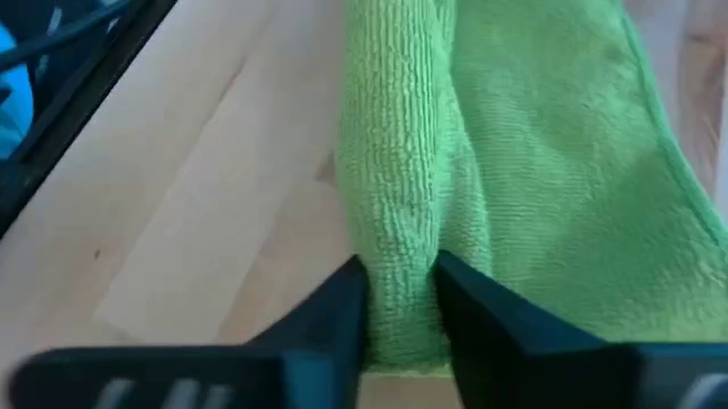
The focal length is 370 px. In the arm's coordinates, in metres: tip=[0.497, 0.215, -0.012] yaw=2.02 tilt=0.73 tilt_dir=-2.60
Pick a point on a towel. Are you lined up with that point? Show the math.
Towel: at (397, 245)
Spot straight below the gripper: (404, 268)
Gap right in the picture ≈ -0.002 m
Gap up in the picture ≈ 0.003 m
Picture right, in the arm's axes = (cos(yaw), sin(yaw)) = (cos(2.02), sin(2.02)) = (-0.434, 0.901)
Picture up, in the arm's axes = (-sin(yaw), cos(yaw)) = (-0.901, -0.434)
Move = gap right * picture right + gap up * picture up = -0.002 * (-0.434, 0.901) + 0.003 * (-0.901, -0.434) = (-0.002, -0.003) m
New position = tip + move = (0.497, 0.215) + (-0.002, -0.003) = (0.495, 0.212) m
Distance to move = sqrt((-0.002)^2 + (-0.003)^2) = 0.004 m
Lined up (within 0.02 m)? 0.004 < 0.02, so yes
